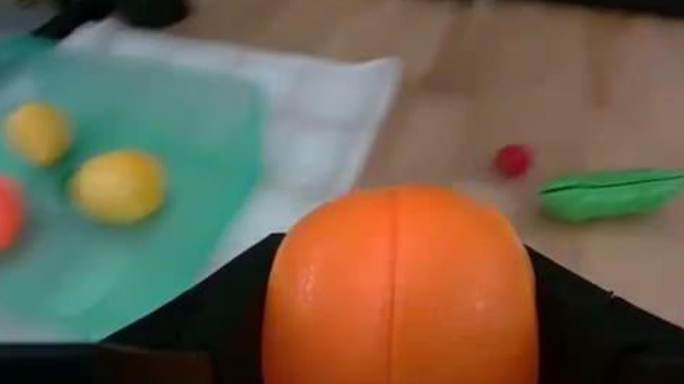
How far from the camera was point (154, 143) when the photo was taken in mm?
374

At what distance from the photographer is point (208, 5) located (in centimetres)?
54.1

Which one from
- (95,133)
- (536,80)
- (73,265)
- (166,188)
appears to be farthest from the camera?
(536,80)

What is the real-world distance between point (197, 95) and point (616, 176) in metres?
0.293

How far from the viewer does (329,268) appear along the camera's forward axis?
7.7 cm

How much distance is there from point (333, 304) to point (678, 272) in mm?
299

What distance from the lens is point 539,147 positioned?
0.366m

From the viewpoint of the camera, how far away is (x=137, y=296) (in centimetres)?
27.0

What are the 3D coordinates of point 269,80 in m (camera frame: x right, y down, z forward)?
(-0.066, -0.102, 0.427)

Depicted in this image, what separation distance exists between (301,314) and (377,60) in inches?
14.67

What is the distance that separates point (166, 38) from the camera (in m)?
0.489

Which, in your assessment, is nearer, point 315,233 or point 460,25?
point 315,233

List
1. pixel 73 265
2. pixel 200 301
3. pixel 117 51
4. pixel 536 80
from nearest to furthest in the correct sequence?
pixel 200 301
pixel 73 265
pixel 536 80
pixel 117 51

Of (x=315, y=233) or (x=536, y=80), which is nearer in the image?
(x=315, y=233)

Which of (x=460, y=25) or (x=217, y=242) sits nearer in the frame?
(x=217, y=242)

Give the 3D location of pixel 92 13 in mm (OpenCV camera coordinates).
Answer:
(-282, -202, 522)

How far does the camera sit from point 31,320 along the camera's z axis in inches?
10.74

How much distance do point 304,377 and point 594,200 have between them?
0.280 meters

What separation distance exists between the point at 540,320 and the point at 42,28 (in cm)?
58.1

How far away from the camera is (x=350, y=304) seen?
0.074m

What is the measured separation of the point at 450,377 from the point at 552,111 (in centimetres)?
37.4

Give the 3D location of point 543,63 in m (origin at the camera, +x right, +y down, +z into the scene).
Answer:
(0.191, -0.122, 0.443)

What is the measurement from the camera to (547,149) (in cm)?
36.4
